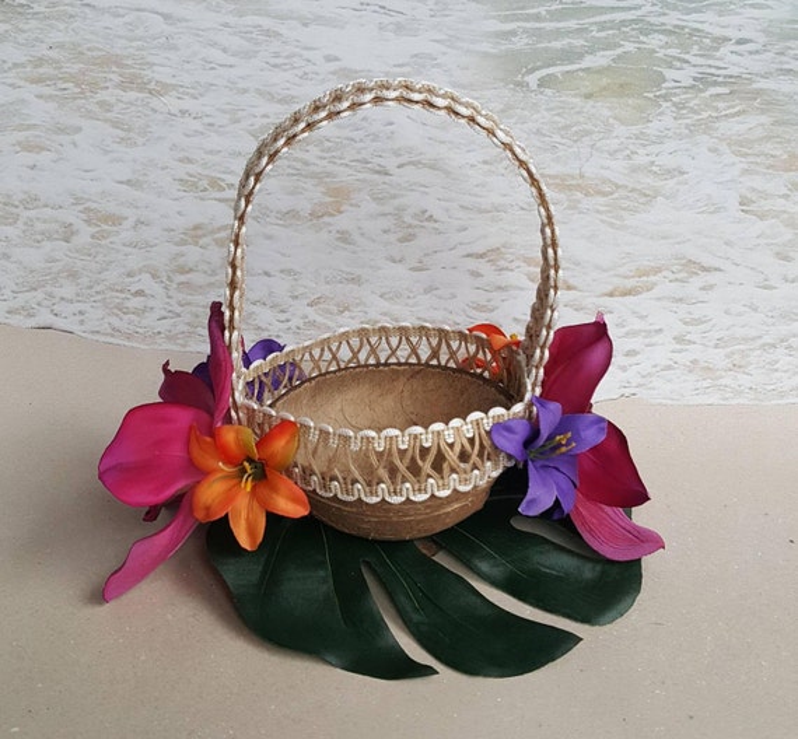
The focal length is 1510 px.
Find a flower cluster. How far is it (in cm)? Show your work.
Location: (198, 462)
Endpoints: (111, 599), (259, 342)
Size in the image = √((259 − 111)² + (599 − 342)²) = 297 px
True size ≈ 15.3 cm
Distance = focal length × true size ÷ size in the image = 1510 × 15.3 ÷ 297 = 77.8 cm
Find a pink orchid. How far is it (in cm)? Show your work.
Location: (165, 456)
Endpoints: (109, 599), (219, 303)
Size in the image = √((219 − 109)² + (599 − 303)²) = 316 px
True size ≈ 16.3 cm
Distance = focal length × true size ÷ size in the image = 1510 × 16.3 ÷ 316 = 77.9 cm
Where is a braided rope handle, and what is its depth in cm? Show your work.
Location: (409, 100)
Endpoints: (241, 181), (555, 226)
Size in the image = √((555 − 241)² + (226 − 181)²) = 317 px
True size ≈ 16.1 cm
Distance = focal length × true size ÷ size in the image = 1510 × 16.1 ÷ 317 = 76.7 cm
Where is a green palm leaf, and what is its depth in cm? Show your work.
Location: (422, 592)
Endpoints: (228, 584), (632, 596)
Size in the image = √((632 − 228)² + (596 − 584)²) = 404 px
True size ≈ 21.0 cm
Distance = focal length × true size ÷ size in the image = 1510 × 21.0 ÷ 404 = 78.5 cm
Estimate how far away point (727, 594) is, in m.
0.801
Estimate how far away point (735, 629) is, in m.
0.774
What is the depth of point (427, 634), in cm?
75.5
